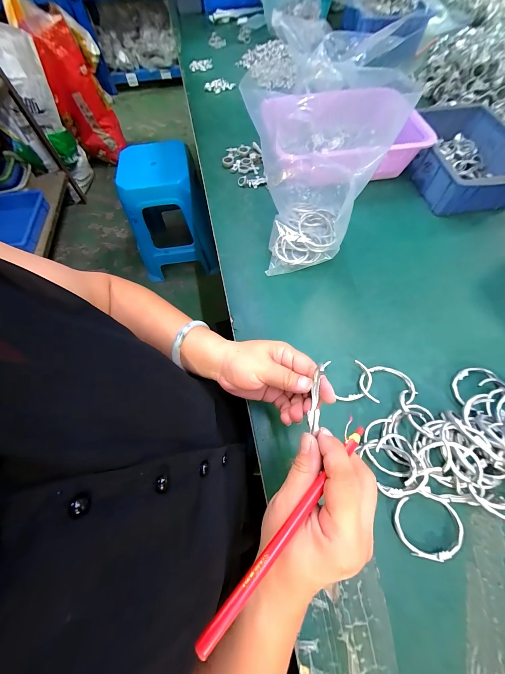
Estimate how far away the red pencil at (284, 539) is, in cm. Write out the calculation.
Edge pixels: (362, 427), (197, 656)
Actual size across the line of sight ≈ 19.1 cm
Apparent size = √((362 − 197)² + (656 − 427)²) = 282 px
Focal length ≈ 250 px
Distance = focal length × actual size ÷ apparent size = 250 × 19.1 ÷ 282 = 16.9 cm
